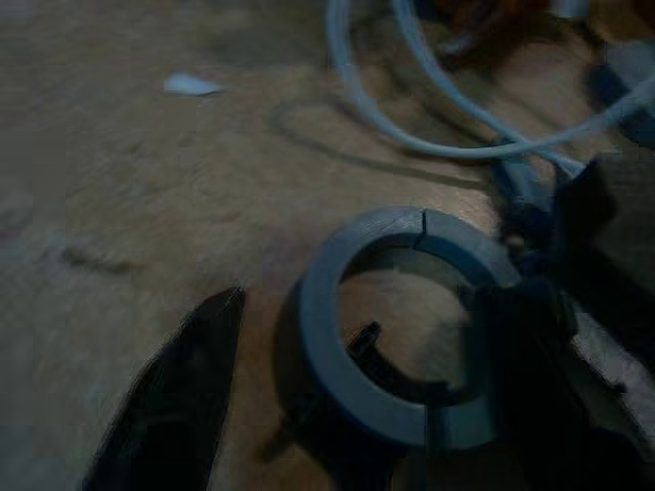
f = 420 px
**Question:** I need to know which of the spot at pixel (23, 45) and the spot at pixel (508, 96) is farther from the camera.
**Answer:** spot at pixel (508, 96)

**Question:** Quick one: depth of the spot at pixel (622, 219) in inches? Digits only.
**Answer:** 3.0

**Question:** Next, the distance between the spot at pixel (440, 105) and the spot at pixel (32, 203). Give it in inches. Digits only.
**Answer:** 5.8

**Question:** Can you tell how far the spot at pixel (440, 105) is from the camera in inches? Digits only.
**Answer:** 6.7

**Question:** Find the depth of the spot at pixel (647, 282). Give it in inches. Digits only.
**Answer:** 2.8

**Question:** depth of the spot at pixel (137, 132)
Give it in inches. Digits only.
**Answer:** 5.5

